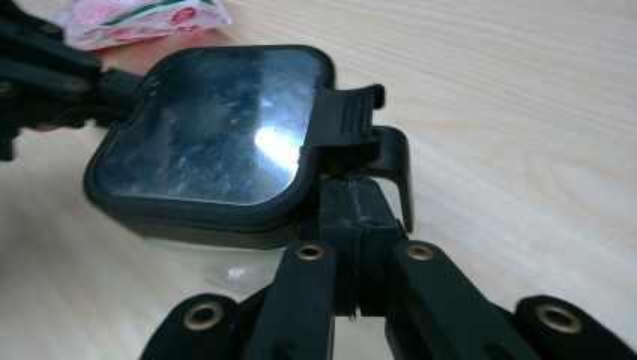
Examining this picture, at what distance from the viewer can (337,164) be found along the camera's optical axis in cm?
9.9

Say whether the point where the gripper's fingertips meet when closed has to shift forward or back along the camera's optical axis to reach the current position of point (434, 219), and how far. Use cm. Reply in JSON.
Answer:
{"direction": "forward", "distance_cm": 5.8}

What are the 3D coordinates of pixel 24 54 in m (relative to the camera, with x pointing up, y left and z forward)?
(0.050, 0.117, 0.130)

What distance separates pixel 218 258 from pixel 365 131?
4.70 inches

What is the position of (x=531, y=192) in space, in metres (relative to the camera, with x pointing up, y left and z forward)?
(-0.007, -0.112, 0.171)

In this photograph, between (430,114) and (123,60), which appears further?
(123,60)

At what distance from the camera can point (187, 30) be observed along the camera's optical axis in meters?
0.277

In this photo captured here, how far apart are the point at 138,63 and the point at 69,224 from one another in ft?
0.506

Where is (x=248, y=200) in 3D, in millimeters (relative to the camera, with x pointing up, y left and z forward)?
(-6, 21, 101)

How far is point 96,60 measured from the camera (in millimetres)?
140

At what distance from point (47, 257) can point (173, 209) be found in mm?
149

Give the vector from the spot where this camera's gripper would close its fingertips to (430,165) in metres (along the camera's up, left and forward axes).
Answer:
(0.015, -0.056, 0.076)

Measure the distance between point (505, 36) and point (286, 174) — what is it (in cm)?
23.4

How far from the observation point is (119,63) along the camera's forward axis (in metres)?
0.288

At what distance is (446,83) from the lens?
8.72 inches

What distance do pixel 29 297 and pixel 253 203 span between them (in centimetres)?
16.7

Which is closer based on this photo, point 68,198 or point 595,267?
point 595,267

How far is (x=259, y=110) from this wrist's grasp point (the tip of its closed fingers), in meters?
0.044

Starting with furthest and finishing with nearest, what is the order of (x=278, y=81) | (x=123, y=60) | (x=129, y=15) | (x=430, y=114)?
(x=123, y=60) > (x=129, y=15) > (x=430, y=114) > (x=278, y=81)

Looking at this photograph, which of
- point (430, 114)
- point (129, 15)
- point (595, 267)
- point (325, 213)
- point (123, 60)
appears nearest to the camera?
point (325, 213)

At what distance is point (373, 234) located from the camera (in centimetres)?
7.6

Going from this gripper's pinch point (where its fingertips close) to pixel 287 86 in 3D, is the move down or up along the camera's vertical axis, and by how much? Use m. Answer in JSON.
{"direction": "up", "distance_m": 0.035}

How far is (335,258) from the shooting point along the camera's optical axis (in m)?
0.069

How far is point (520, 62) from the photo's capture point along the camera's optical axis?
0.223m

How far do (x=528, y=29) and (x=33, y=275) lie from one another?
1.190 ft

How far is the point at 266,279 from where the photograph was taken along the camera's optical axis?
165mm

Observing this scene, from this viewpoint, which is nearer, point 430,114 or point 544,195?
point 544,195
